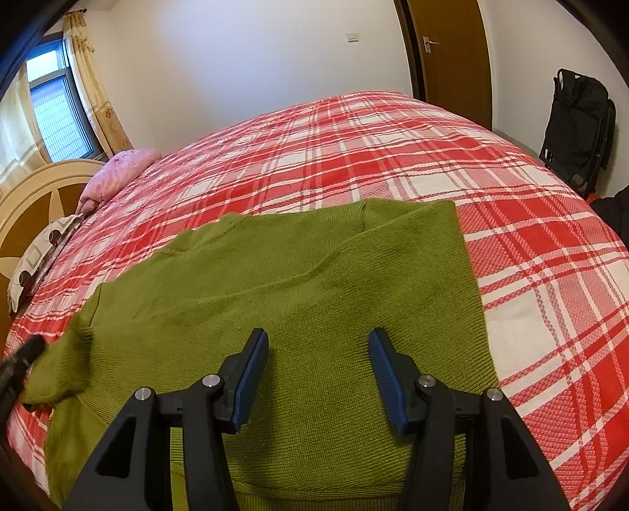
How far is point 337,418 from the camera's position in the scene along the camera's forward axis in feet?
0.303

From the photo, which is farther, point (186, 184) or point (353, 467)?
point (186, 184)

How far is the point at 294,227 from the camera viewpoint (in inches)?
7.56

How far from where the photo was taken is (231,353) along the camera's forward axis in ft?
0.414

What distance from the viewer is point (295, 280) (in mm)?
153

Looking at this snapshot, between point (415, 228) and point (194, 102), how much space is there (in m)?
2.256

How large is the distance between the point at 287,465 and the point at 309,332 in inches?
2.74

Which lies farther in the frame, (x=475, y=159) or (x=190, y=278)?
(x=475, y=159)

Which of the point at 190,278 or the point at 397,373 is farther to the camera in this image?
the point at 190,278

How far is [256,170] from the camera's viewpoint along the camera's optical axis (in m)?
0.344

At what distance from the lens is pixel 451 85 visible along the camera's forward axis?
1373 millimetres

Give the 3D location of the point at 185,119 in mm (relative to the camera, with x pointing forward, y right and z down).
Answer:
(1591, -1157, -1328)

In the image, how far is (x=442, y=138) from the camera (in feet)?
0.945

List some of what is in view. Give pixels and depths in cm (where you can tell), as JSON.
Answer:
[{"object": "red plaid bed", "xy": [393, 157], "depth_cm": 26.8}, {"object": "brown door", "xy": [452, 55]}, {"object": "cream headboard", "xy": [39, 189]}, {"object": "patterned pillow", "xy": [43, 252]}, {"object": "black folded chair", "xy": [578, 130]}, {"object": "pink pillow", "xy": [122, 173], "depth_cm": 92.6}]

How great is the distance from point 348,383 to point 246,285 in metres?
0.098

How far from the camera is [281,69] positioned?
4.700 feet

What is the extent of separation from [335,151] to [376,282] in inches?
10.44

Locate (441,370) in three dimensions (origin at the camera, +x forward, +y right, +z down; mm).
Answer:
(90, 55, 45)
